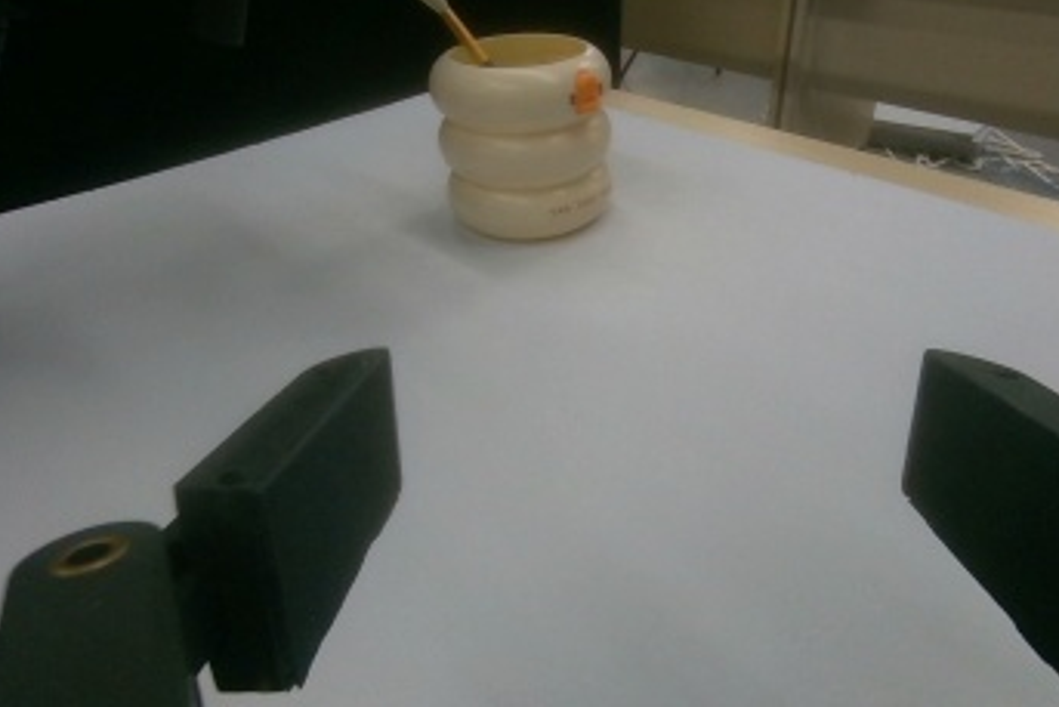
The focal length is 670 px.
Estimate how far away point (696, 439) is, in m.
0.269
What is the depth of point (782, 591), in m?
0.214
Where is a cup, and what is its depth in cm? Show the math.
Location: (523, 128)
Edges: (439, 137), (609, 137)
Size in pixels = 609 - 439 = 170 px
Real size ≈ 9.7 cm
Distance from the camera = focal length * real size / size in pixels = 670 * 9.7 / 170 = 38.2 cm
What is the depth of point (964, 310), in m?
0.336
